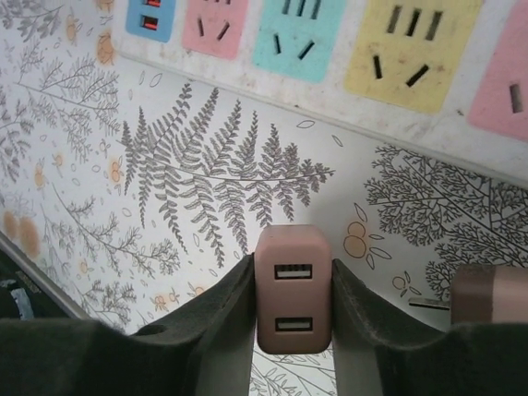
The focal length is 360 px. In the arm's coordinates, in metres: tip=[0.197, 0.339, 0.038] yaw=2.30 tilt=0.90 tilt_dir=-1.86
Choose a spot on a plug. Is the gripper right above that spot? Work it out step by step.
Plug: pixel (294, 300)
Where the gripper would land: (325, 253)
Offset right in the image ≈ 0.014 m, ignoring height (the point only appears left of the landing spot because of the viewpoint)
Offset up in the image ≈ -0.005 m
Image right, in the arm's axes = (cos(yaw), sin(yaw)) = (cos(2.30), sin(2.30)) = (-0.666, 0.746)
Image up, in the arm's axes = (-sin(yaw), cos(yaw)) = (-0.746, -0.666)
Move = offset right · image right + offset up · image up = 0.014 · (-0.666, 0.746) + (-0.005) · (-0.746, -0.666) = (-0.006, 0.014) m
New position = tip + move = (0.197, 0.339) + (-0.006, 0.014) = (0.191, 0.353) m
Length of the move = √((-0.006)² + 0.014²) = 0.015 m
Lined up (within 0.02 m)? 0.015 < 0.02, so yes
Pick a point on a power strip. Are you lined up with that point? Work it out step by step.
Power strip: pixel (411, 46)
Where the gripper would land: (325, 253)
Offset right in the image ≈ 0.046 m
Offset up in the image ≈ 0.077 m
Image right, in the arm's axes = (cos(yaw), sin(yaw)) = (cos(2.30), sin(2.30)) = (-0.666, 0.746)
Image up, in the arm's axes = (-sin(yaw), cos(yaw)) = (-0.746, -0.666)
Move = offset right · image right + offset up · image up = 0.046 · (-0.666, 0.746) + 0.077 · (-0.746, -0.666) = (-0.088, -0.017) m
New position = tip + move = (0.197, 0.339) + (-0.088, -0.017) = (0.109, 0.322) m
Length of the move = √((-0.088)² + (-0.017)²) = 0.090 m
Lined up (within 0.02 m)? 0.090 ≥ 0.02, so no
